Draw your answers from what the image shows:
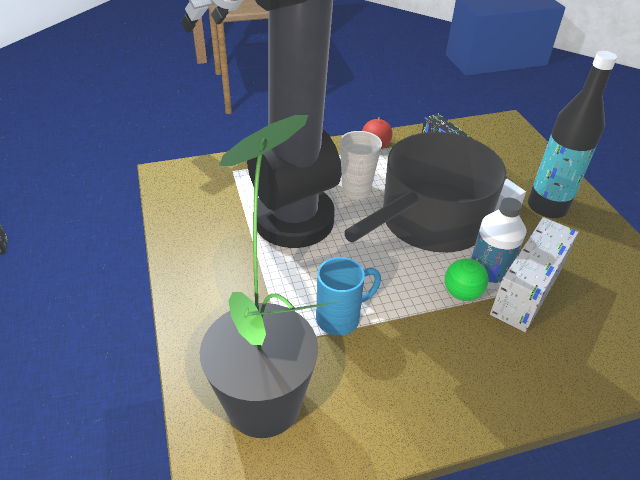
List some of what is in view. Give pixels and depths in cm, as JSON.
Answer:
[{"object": "bottle", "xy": [572, 143], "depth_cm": 95.7}, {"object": "cup", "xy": [358, 164], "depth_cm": 102.0}]

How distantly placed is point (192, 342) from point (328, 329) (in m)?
0.201

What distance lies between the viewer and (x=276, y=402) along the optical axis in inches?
25.70

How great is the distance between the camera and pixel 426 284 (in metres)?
0.937

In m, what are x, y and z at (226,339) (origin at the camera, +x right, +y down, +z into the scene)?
(-0.113, 0.120, 0.696)

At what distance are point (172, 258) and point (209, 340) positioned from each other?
309mm

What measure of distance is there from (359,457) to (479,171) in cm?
57.4

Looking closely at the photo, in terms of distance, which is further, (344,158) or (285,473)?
(344,158)

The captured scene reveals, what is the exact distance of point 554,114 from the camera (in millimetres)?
2726

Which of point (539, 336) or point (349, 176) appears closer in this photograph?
point (539, 336)

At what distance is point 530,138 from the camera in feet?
4.116

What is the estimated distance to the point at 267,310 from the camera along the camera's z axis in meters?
0.730

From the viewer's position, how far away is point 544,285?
828 millimetres

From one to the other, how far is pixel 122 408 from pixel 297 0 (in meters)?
1.262

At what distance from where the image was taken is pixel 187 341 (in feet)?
2.777

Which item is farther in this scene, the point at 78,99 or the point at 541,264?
the point at 78,99

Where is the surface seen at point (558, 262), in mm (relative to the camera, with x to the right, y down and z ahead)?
(357, 34, 863)

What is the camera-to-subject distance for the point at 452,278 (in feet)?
2.890
